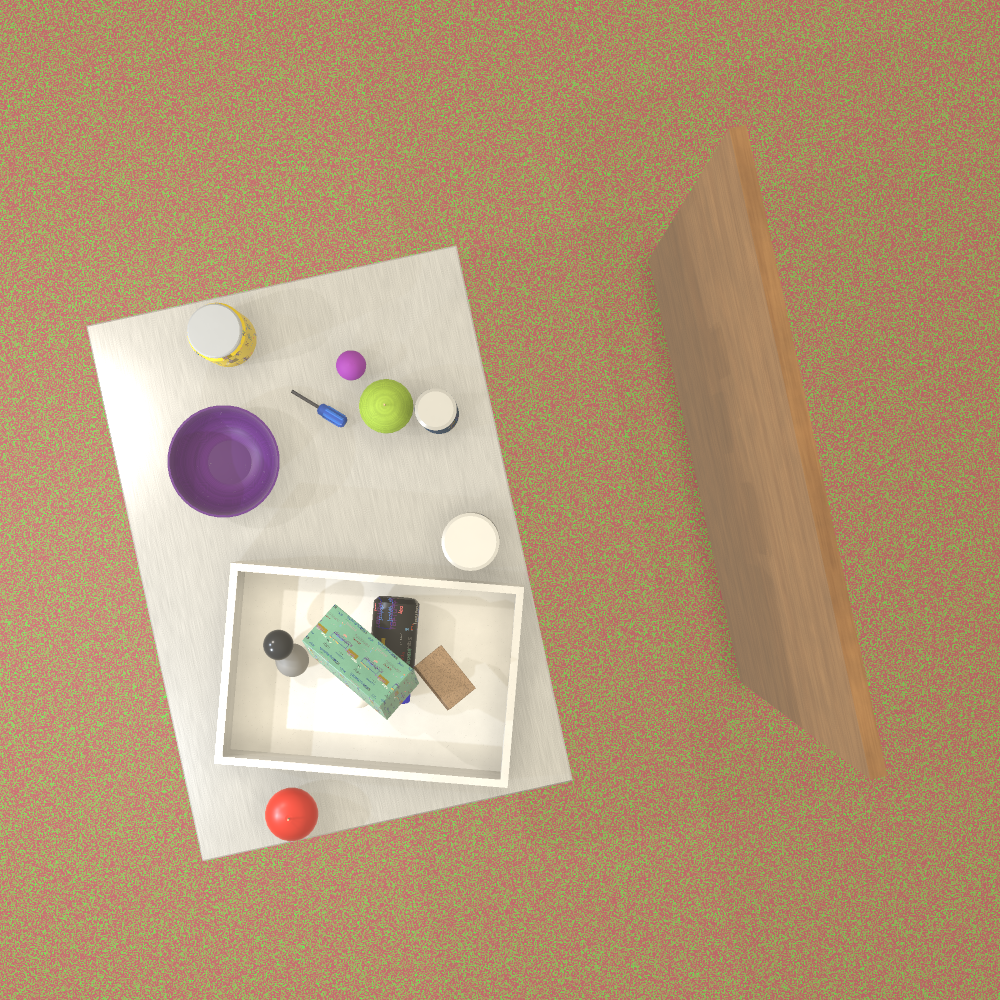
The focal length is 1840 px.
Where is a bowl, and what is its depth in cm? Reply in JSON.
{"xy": [223, 461], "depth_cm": 244.8}
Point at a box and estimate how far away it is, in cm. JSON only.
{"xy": [444, 677], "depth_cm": 238.0}
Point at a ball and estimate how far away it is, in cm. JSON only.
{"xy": [294, 662], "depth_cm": 240.6}
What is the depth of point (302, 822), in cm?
239.2
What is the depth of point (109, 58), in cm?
319.5
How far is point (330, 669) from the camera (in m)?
2.358
